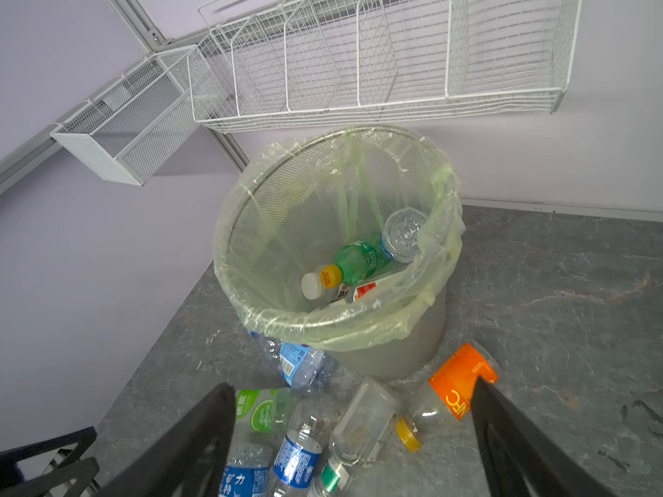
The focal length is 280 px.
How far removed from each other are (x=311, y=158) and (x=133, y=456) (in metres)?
0.612

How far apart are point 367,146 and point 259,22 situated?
0.306 metres

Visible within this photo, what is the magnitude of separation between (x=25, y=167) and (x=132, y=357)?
0.410 metres

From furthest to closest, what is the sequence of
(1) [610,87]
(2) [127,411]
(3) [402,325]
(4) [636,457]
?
(2) [127,411] → (1) [610,87] → (4) [636,457] → (3) [402,325]

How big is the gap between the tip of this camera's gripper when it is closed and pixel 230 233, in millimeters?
282

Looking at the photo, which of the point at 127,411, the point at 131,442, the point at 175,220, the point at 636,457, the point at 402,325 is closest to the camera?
the point at 402,325

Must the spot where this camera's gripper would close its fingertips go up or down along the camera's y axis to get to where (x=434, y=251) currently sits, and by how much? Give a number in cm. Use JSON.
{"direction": "up", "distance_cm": 4.5}

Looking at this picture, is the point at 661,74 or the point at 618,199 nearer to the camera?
the point at 661,74

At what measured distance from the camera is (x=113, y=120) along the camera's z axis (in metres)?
0.590

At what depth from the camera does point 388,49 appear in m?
0.437

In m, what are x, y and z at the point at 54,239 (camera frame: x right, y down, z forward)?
(-0.514, -0.017, 0.564)

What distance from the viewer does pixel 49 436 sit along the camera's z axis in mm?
599

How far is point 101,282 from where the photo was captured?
63.1cm

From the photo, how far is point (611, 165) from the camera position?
1.357 ft

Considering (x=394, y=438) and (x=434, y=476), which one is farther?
(x=394, y=438)

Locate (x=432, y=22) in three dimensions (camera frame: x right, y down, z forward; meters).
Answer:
(0.147, -0.304, 0.381)

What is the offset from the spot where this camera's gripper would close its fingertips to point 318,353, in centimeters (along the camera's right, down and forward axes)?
(-2.5, 11.4, 37.7)

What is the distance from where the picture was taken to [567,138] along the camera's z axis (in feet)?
1.361

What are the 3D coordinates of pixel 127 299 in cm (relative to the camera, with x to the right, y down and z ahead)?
(-45.5, 10.6, 67.1)

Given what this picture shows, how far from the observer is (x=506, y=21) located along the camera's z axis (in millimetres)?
340

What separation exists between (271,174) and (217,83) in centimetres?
36.0

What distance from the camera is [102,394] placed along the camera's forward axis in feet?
2.149

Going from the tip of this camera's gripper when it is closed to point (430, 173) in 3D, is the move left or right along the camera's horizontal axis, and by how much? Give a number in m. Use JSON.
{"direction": "right", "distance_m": 0.103}

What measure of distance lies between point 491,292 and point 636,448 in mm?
230

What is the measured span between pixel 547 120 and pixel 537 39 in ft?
0.394

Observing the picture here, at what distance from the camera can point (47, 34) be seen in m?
0.523

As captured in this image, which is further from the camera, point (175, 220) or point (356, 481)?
point (175, 220)
